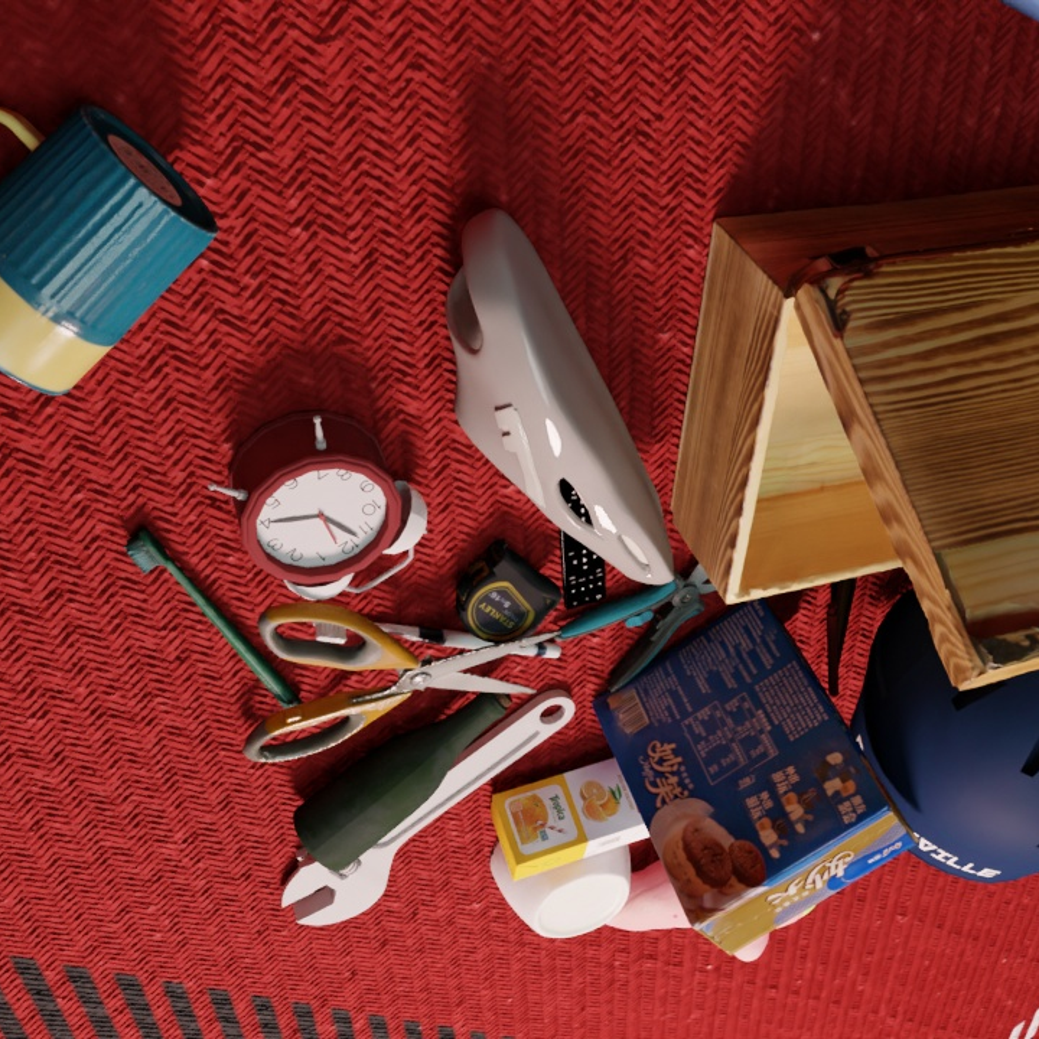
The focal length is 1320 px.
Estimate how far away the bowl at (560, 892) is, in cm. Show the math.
Opposite edges: (491, 874), (631, 877)
Actual size parallel to the image plane ~ 11.4 cm
Size in pixels = sqrt((631 - 491)**2 + (877 - 874)**2) = 140 px
Depth = focal length * actual size / size in pixels = 1320 * 11.4 / 140 = 107.5 cm
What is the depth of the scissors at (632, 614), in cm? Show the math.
Opposite edges: (605, 688), (715, 588)
Actual size parallel to the image plane ~ 10.7 cm
Size in pixels = sqrt((715 - 605)**2 + (688 - 588)**2) = 149 px
Depth = focal length * actual size / size in pixels = 1320 * 10.7 / 149 = 94.8 cm
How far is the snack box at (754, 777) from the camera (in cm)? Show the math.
Opposite edges: (666, 651), (815, 904)
Actual size parallel to the image plane ~ 20.9 cm
Size in pixels = sqrt((815 - 666)**2 + (904 - 651)**2) = 294 px
Depth = focal length * actual size / size in pixels = 1320 * 20.9 / 294 = 93.8 cm
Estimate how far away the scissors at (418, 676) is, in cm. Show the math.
Opposite edges: (260, 636), (558, 636)
Actual size parallel to the image plane ~ 19.1 cm
Size in pixels = 558 - 260 = 298 px
Depth = focal length * actual size / size in pixels = 1320 * 19.1 / 298 = 84.6 cm
